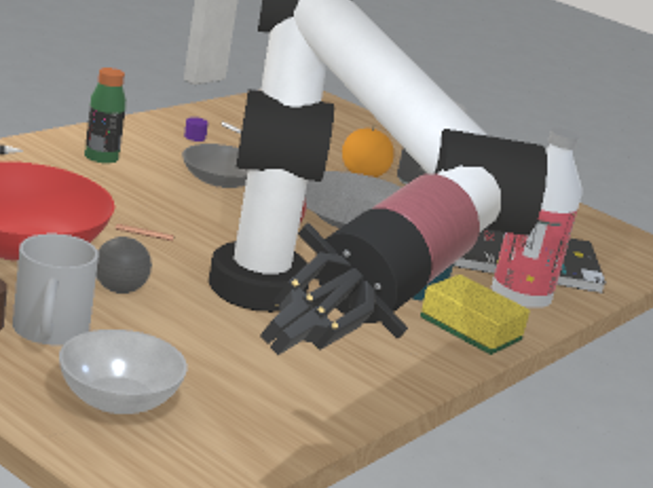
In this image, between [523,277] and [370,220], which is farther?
[523,277]

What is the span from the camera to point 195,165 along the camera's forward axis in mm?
1659

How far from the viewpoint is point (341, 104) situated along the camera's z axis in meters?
2.014

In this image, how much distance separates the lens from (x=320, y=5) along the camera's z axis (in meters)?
1.286

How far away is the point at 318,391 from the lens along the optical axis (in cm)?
123.2

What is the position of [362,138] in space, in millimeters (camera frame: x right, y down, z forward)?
(46, -136, 1720)

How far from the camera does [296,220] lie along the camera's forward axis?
1352 millimetres

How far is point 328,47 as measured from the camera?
4.145 ft

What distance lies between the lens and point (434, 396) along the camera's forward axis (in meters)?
1.263

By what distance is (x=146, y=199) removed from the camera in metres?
1.560

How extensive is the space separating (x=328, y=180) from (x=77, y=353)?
1.903 ft

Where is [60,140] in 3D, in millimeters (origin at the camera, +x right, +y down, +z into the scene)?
(-333, -129, 1678)

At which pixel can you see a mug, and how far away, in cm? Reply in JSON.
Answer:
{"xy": [53, 290], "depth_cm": 117.5}

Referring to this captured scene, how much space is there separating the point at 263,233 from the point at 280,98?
0.451 feet

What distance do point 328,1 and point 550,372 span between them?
63.69 inches

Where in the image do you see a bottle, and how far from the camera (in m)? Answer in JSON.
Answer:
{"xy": [544, 250], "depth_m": 1.452}

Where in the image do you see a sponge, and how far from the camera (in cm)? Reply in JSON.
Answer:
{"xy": [474, 313], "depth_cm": 136.1}

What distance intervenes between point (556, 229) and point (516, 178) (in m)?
0.354
